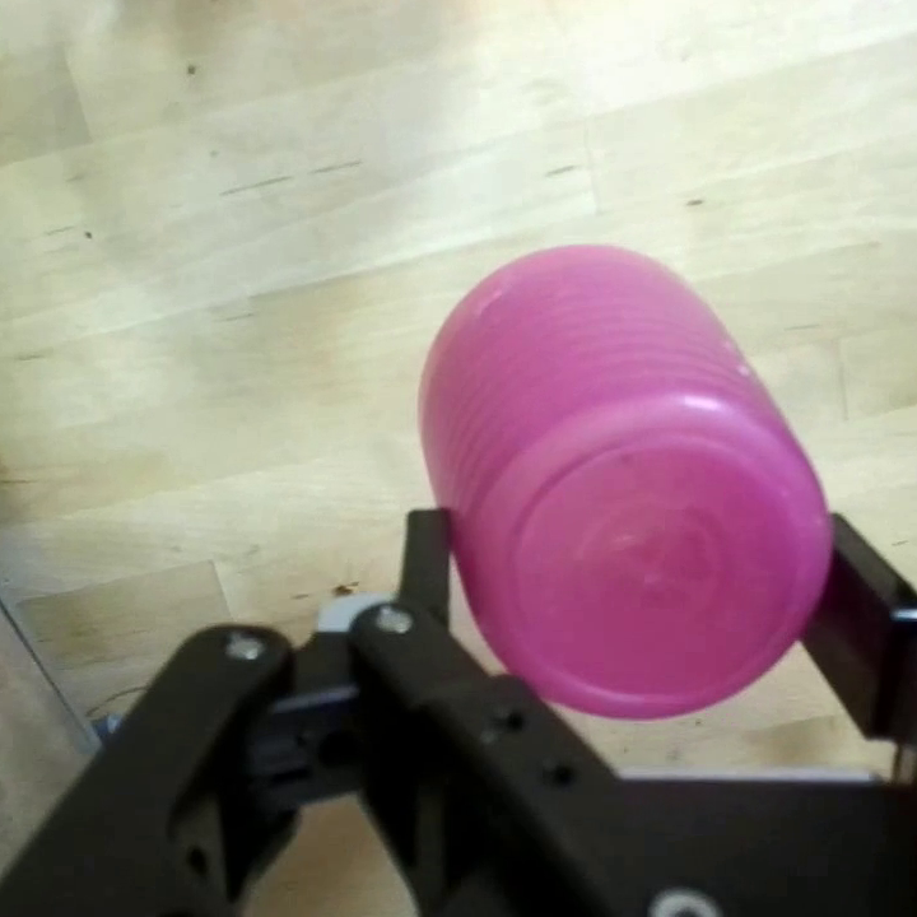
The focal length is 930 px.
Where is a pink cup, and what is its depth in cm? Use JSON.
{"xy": [625, 490], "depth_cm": 13.8}
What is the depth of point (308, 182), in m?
0.242
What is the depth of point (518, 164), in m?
0.240
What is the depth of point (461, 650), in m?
0.116
